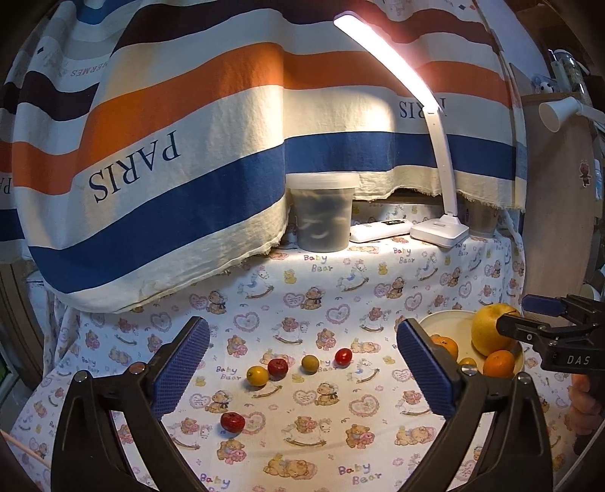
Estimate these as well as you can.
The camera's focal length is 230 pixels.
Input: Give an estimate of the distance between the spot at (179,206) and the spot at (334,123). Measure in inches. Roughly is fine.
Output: About 10 inches.
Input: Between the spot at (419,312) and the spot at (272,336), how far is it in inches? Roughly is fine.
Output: About 10 inches.
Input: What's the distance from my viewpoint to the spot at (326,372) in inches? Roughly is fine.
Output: It's about 11 inches away.
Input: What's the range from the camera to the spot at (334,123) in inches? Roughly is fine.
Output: Depth: 13 inches.
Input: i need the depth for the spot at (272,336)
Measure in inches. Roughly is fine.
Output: The camera is 13 inches from the spot at (272,336).
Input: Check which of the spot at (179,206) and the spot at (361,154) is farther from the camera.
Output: The spot at (361,154) sits farther back.
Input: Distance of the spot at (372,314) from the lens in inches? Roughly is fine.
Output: The spot at (372,314) sits about 13 inches away.
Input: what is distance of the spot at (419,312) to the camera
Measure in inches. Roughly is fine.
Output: Its depth is about 14 inches.
